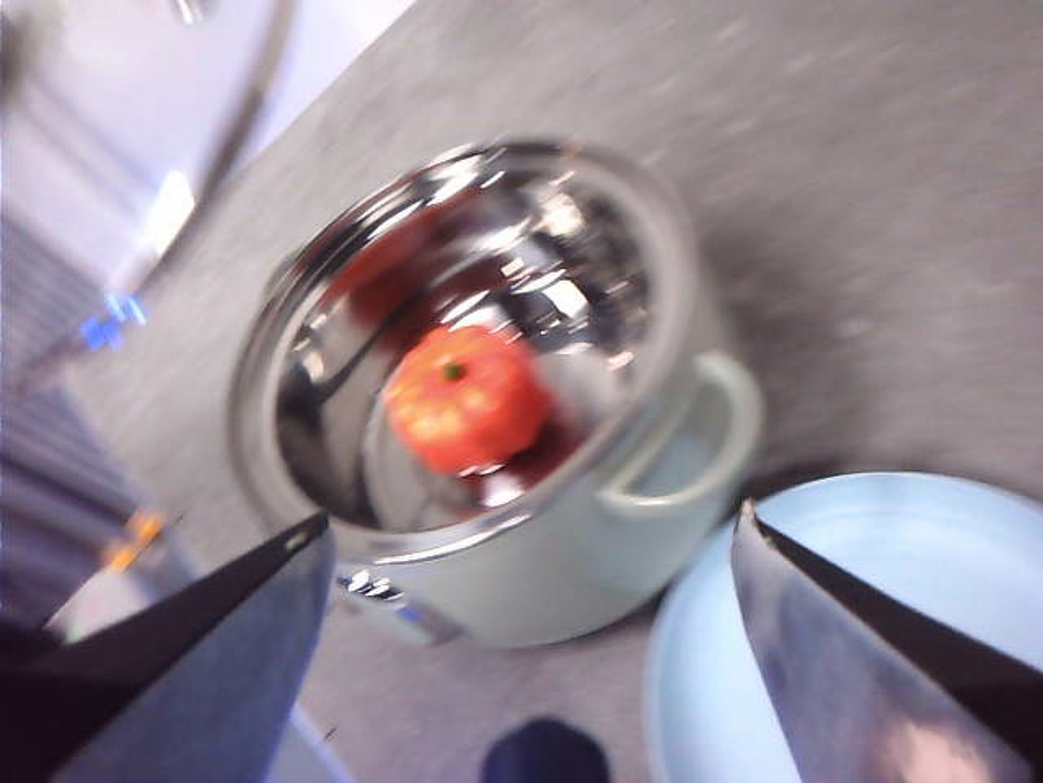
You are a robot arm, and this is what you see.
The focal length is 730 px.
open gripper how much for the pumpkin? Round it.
8 cm
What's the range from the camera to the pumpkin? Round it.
35 cm
